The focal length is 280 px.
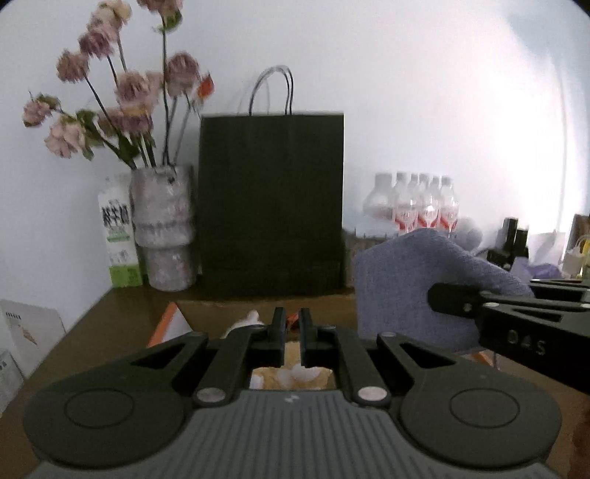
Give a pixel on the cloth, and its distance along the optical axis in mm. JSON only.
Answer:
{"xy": [417, 287], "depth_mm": 174}

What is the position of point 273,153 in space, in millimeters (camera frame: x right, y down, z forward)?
(-32, -159, 450)

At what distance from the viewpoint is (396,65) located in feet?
1.65

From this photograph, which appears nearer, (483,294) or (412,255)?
(483,294)

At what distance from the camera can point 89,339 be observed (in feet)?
1.09

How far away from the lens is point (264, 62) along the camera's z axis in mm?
489

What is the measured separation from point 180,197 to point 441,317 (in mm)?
451

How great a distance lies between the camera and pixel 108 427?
39 mm

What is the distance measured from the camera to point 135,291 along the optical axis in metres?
0.50

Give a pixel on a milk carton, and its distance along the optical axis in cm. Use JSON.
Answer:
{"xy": [117, 235], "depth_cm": 48.1}

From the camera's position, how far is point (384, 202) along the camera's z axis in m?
0.58

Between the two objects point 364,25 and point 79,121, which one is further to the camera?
point 364,25

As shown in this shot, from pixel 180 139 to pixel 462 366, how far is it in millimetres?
592

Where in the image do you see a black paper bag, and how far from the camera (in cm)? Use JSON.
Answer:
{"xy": [271, 202], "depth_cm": 47.0}

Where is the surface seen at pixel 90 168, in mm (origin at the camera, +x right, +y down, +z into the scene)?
(-495, -191, 521)

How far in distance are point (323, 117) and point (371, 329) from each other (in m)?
0.36

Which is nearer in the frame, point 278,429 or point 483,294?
point 278,429

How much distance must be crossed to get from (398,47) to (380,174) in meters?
0.33

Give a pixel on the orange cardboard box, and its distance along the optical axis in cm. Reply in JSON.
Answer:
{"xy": [169, 324], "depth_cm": 28.9}

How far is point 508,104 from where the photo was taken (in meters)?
0.53

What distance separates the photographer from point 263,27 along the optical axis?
459 mm
